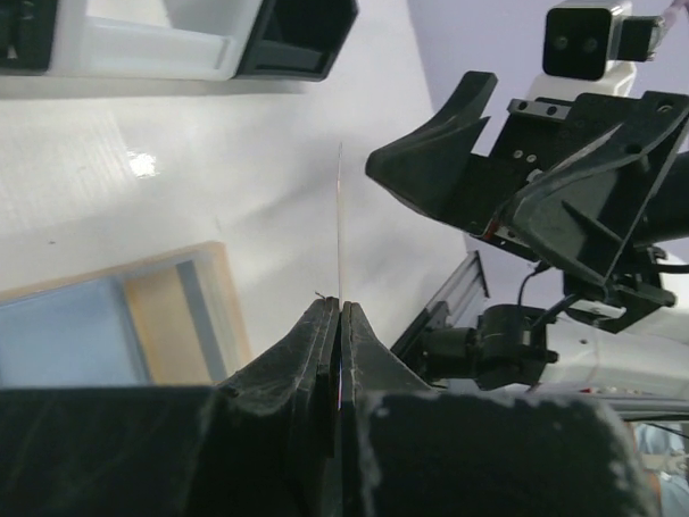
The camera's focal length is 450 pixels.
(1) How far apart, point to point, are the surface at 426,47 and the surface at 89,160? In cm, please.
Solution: approx 62.3 centimeters
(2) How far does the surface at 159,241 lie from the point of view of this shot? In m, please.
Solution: Roughly 0.270 meters from the viewpoint.
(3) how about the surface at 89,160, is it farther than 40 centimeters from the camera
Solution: no
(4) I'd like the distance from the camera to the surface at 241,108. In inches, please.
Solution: Estimated at 13.5 inches.
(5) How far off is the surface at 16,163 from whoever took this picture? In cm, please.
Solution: It's about 21.2 centimeters away.
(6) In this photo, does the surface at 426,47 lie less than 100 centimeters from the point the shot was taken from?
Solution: yes
